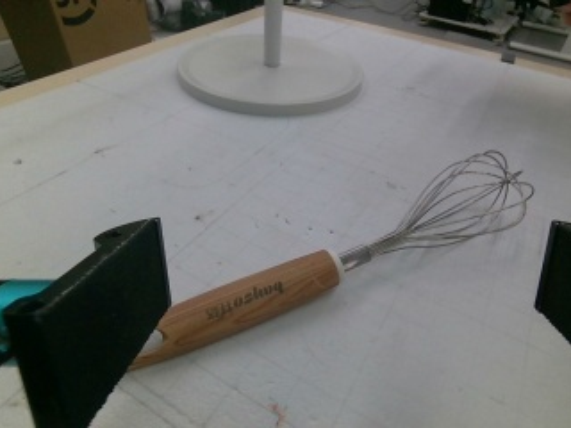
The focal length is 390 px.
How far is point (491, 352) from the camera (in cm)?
20.2
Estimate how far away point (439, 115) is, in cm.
42.0
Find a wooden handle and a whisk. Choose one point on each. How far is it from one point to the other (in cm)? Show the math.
Wooden handle: pixel (239, 305), depth ~ 19.2 cm
Whisk: pixel (470, 205), depth ~ 29.9 cm
Offset in the image plane ~ 16.6 cm
Depth offset = 29.9 - 19.2 = 10.7 cm
Distance = sqrt(offset in the image plane**2 + depth offset**2) = sqrt(16.6**2 + 10.7**2) = 19.7 cm
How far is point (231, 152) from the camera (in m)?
0.324
